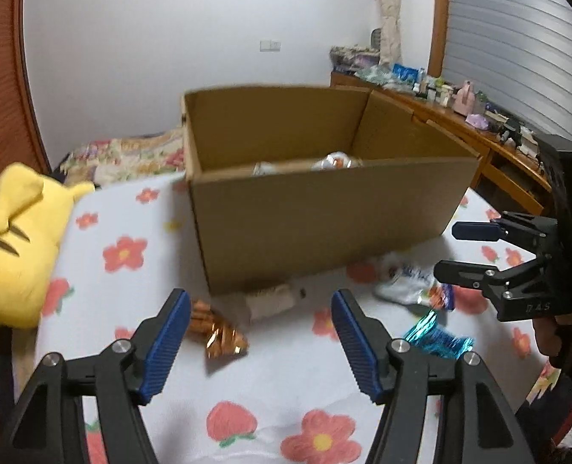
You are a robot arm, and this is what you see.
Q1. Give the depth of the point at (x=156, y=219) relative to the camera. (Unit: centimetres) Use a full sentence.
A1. The point at (x=156, y=219) appears at a camera distance of 28.3 centimetres.

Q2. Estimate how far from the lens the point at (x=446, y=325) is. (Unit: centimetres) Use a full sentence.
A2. The depth of the point at (x=446, y=325) is 21.3 centimetres.

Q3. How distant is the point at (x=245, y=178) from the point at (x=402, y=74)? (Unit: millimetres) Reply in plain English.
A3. Straight-line distance, the point at (x=402, y=74) to the point at (x=245, y=178): 2059 millimetres.

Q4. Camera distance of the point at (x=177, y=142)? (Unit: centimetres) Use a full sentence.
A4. In this image, the depth of the point at (x=177, y=142) is roughly 107.6 centimetres.

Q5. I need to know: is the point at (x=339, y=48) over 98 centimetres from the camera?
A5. Yes.

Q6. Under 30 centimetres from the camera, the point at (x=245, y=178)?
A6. Yes.

